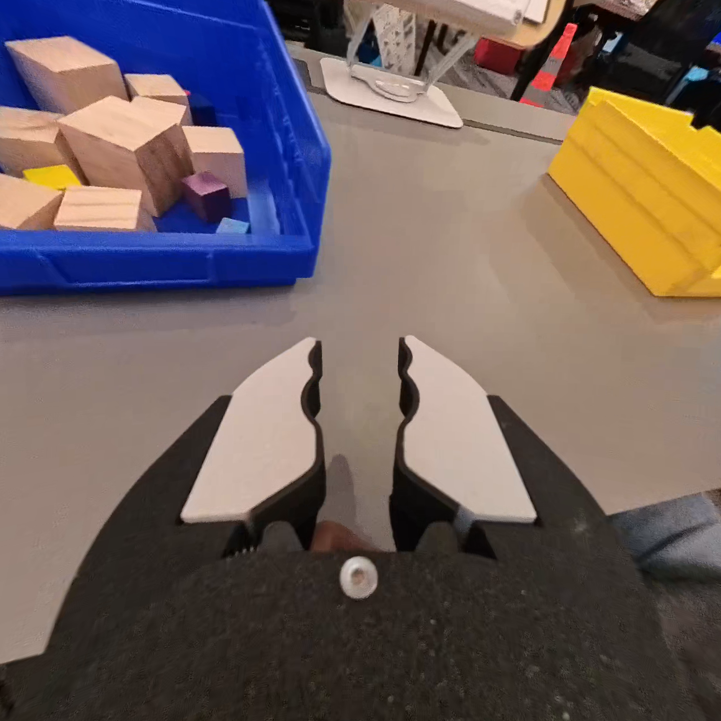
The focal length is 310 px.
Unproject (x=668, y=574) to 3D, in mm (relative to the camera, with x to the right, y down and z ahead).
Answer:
(289, 201, 284)

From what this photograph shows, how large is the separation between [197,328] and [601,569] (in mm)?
222

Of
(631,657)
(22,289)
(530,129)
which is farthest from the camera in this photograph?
(530,129)

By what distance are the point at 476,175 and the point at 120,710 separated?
20.50 inches

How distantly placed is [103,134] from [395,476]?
0.283 m

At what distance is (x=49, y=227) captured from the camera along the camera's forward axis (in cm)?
18.7

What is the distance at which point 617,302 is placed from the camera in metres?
0.336

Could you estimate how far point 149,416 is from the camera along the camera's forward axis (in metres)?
0.171

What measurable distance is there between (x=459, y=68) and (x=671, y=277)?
163.22 inches

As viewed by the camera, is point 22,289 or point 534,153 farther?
point 534,153

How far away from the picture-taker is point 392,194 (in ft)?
1.148

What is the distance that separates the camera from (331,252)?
0.275 metres

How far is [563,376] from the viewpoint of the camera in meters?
0.259

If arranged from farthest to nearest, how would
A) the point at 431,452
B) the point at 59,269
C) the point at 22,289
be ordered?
the point at 22,289, the point at 59,269, the point at 431,452

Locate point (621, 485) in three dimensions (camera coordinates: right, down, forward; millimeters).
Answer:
(185, 88, 215)

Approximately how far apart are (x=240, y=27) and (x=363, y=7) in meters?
0.193

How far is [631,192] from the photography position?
371 millimetres

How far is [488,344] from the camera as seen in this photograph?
258 mm

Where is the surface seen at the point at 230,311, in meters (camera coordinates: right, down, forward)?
(-0.092, -0.034, 0.219)

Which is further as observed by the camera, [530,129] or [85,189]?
[530,129]

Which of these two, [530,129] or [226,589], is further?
[530,129]

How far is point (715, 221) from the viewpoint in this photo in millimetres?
301

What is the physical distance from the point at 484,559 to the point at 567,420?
23.1 cm
